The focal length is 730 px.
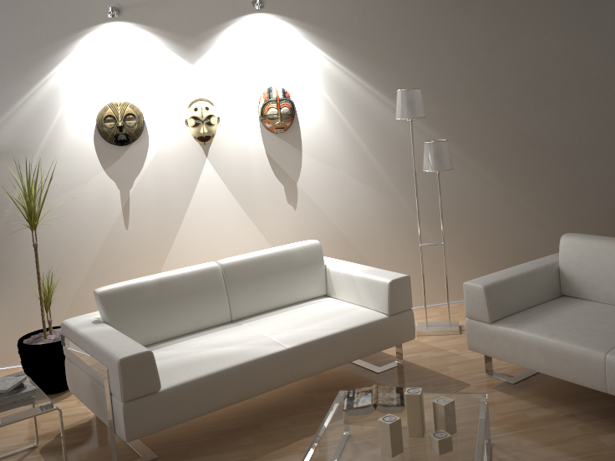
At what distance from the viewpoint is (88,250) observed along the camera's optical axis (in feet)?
17.0

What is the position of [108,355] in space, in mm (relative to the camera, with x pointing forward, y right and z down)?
(3514, -914, 565)

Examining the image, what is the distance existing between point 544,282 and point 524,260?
1.53 m

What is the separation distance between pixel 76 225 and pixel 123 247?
13.7 inches

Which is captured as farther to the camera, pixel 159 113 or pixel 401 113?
pixel 159 113

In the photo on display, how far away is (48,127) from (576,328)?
3.56 m

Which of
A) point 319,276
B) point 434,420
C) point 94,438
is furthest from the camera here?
point 319,276

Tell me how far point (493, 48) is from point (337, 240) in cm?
188

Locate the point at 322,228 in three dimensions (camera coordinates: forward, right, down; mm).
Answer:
(5417, 115, -19)

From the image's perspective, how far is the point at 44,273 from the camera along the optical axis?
5.16m

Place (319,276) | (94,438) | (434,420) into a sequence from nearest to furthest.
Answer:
(434,420) → (94,438) → (319,276)

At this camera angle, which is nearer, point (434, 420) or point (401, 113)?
point (434, 420)

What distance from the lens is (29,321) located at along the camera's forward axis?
17.0 feet

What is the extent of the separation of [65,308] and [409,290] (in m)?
2.43

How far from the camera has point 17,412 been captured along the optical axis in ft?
11.2

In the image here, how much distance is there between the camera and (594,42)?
5516 millimetres

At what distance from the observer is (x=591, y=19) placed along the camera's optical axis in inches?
216

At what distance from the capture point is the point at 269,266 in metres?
4.57

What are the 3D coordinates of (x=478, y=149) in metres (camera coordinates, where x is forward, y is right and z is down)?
(5.51, 1.31, -0.62)

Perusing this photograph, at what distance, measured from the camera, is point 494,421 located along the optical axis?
3727mm

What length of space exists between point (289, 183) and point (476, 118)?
1.51 m

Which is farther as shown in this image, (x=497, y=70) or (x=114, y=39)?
(x=497, y=70)

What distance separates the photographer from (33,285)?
5156mm
